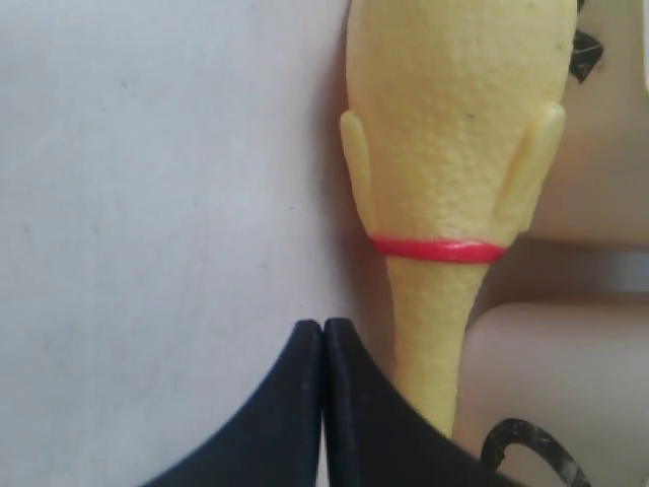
- Can you tell how far point (79, 246) is from the camera?
- It's roughly 0.154 meters from the lens.
- Which one is more in the foreground, point (161, 67) or point (325, 332)?
- Point (325, 332) is nearer.
- Could you work out the distance between point (160, 92) and point (411, 82)?
- 0.084 meters
